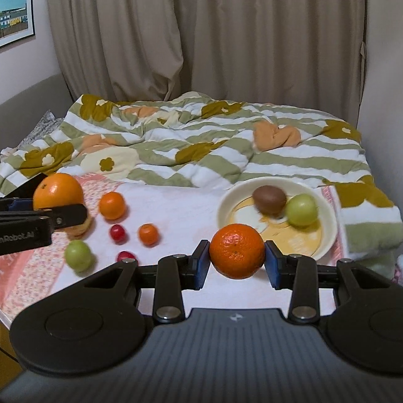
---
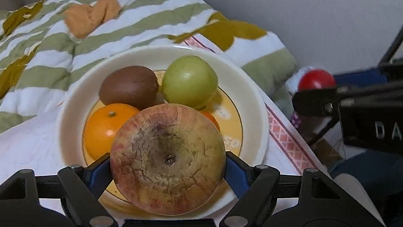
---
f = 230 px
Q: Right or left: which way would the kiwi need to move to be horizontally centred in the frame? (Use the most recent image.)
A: right
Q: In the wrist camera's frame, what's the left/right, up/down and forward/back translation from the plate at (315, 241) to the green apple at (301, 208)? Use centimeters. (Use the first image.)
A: left by 2.4cm, up by 5.2cm, forward by 0.3cm
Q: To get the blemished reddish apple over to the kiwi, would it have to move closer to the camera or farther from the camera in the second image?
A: farther
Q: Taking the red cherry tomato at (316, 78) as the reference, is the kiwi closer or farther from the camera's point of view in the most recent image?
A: farther
